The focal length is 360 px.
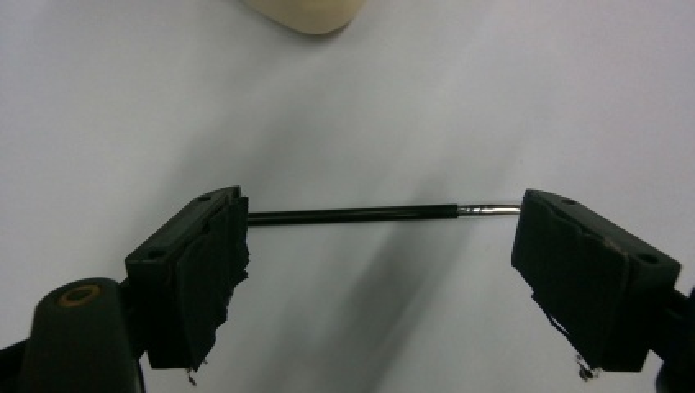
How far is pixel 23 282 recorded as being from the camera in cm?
15.8

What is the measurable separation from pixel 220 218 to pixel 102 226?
0.352 feet

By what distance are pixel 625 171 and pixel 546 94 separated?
0.144 ft

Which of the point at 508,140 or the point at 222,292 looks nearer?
the point at 222,292

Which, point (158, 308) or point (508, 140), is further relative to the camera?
point (508, 140)

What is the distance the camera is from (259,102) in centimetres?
15.5

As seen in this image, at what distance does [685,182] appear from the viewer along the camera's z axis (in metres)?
0.140

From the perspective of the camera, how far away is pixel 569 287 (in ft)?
0.255

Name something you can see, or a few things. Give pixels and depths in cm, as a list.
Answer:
- pen (361,215): 14.8 cm

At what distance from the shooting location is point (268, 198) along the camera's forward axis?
15.2 centimetres

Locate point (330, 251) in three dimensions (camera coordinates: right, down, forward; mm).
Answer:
(-7, 23, 149)

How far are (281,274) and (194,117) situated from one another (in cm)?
7.9

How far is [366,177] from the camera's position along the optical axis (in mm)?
150

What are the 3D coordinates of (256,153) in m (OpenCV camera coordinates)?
(-0.039, -0.019, 0.154)

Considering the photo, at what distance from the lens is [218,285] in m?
0.081

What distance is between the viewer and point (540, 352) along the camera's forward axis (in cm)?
14.0

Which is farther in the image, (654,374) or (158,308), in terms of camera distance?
(654,374)
